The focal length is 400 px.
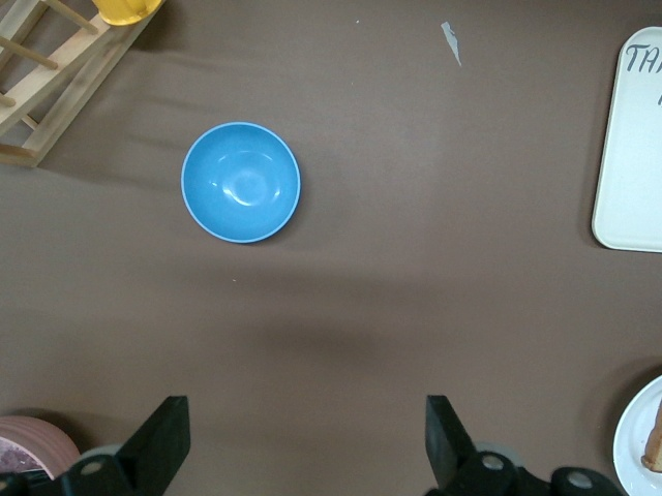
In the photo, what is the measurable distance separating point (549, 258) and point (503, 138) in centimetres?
16.5

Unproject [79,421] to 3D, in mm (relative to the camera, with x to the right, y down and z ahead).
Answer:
(-349, 231, 543)

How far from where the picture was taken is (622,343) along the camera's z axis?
52.7cm

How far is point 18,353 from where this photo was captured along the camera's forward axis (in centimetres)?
53.1

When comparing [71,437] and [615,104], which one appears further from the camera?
[71,437]

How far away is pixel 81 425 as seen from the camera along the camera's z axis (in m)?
0.54

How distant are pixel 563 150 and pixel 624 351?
28.1 centimetres

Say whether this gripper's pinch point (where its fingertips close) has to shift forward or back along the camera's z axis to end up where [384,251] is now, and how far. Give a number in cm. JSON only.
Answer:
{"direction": "forward", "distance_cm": 34.8}

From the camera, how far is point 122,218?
507 mm

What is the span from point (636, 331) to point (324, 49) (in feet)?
1.78

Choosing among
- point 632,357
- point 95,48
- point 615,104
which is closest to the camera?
point 95,48

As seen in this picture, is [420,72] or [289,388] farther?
[289,388]

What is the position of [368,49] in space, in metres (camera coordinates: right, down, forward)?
(0.041, -0.246, 0.480)

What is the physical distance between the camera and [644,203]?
50.2 cm

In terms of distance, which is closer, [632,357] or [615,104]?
[615,104]

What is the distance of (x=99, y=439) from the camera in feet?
1.79

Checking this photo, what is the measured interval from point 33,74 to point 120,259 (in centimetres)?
22.3

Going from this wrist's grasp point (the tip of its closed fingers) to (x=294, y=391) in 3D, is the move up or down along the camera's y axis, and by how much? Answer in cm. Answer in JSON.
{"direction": "down", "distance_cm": 12.4}

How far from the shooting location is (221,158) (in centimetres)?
47.2

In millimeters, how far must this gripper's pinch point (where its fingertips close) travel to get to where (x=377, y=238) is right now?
361

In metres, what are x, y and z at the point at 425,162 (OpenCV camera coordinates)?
(0.114, -0.112, 0.498)

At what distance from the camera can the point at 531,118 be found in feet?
1.61

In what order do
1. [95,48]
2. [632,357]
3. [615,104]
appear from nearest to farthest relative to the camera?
[95,48] → [615,104] → [632,357]

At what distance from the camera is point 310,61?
0.48 m

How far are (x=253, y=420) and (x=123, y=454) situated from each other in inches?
18.20

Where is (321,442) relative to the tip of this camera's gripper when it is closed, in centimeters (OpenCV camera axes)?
(-0.8, 19.8, 38.2)

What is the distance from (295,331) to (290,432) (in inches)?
5.66
